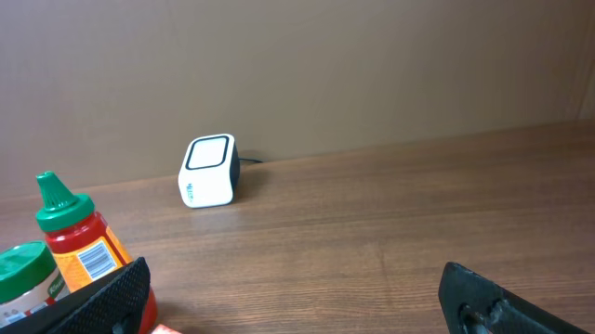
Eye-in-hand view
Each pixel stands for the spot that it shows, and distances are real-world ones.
The direct distance between the spot at pixel (x=170, y=263) and the spot at pixel (x=543, y=19) works out to 71.1 centimetres.
The spot at pixel (x=82, y=109) is at a depth of 60.7 centimetres.
The spot at pixel (x=82, y=109) lies at a distance from the spot at pixel (x=347, y=201) of about 55.8 centimetres.
The 3D distance between the spot at pixel (x=298, y=200) and the spot at pixel (x=83, y=67) comes to 48.3 centimetres.
The image puts the spot at pixel (x=543, y=19) at a depth of 51.1 centimetres.
